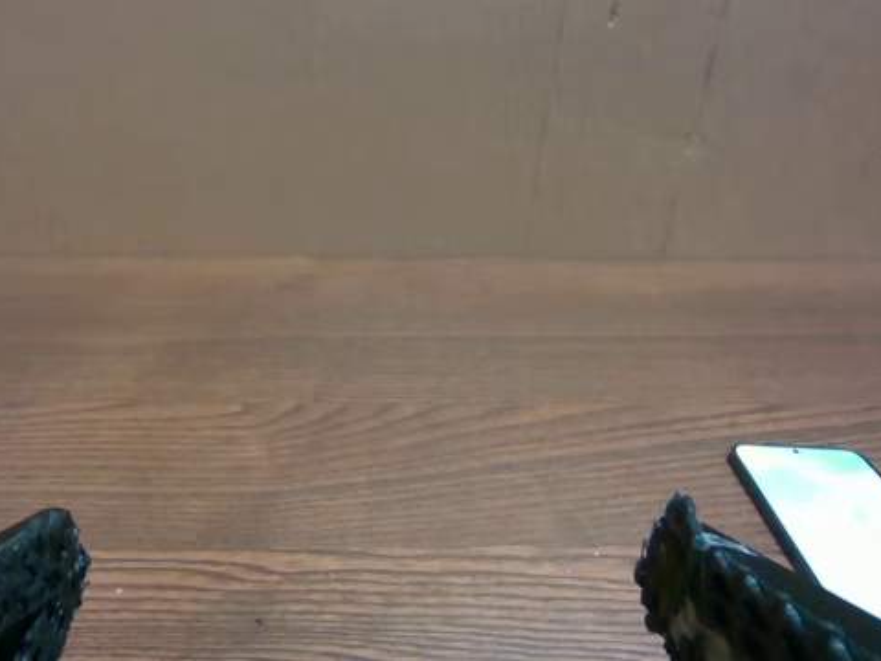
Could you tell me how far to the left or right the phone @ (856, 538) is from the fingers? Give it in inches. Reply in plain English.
For the fingers to line up with the phone @ (856, 538), the hand should shift 9.6 in to the right.
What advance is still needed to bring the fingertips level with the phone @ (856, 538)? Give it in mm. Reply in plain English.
Looking down the gripper's axis, the fingertips are behind the phone @ (856, 538) by 151 mm.
